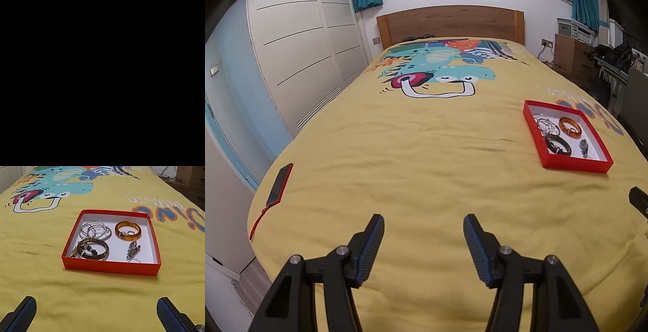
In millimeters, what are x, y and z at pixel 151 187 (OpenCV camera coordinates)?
(317, -401, 816)

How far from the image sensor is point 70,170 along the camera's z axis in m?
1.18

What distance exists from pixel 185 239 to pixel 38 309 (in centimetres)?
42.7

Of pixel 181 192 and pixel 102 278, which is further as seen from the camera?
pixel 181 192

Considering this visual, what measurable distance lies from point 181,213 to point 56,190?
24.72 inches

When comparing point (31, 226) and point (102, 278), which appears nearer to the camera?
point (102, 278)

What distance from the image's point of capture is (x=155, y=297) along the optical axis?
0.795ft

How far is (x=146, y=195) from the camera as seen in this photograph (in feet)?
2.18

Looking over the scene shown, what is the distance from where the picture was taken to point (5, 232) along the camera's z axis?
0.41 meters

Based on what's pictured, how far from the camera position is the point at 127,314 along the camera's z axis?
21.9 centimetres

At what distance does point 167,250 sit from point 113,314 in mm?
224

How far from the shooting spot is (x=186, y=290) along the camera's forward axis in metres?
0.25

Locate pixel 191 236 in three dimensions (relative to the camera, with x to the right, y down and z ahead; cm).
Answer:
(28.7, -4.5, 39.1)

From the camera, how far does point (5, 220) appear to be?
477 mm

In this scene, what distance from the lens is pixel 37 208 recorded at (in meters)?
0.53

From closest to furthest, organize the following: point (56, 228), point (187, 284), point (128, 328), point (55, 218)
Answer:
point (128, 328) < point (187, 284) < point (56, 228) < point (55, 218)

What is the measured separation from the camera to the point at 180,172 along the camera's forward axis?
1.54 meters

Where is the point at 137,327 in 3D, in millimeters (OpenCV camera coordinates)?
(58, 126, 199)

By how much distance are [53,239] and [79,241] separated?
86mm

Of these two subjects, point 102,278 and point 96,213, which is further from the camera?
point 96,213

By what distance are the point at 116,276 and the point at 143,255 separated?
0.301 feet

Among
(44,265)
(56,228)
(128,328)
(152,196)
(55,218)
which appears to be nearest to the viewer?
(128,328)

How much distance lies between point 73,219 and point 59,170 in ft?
3.49
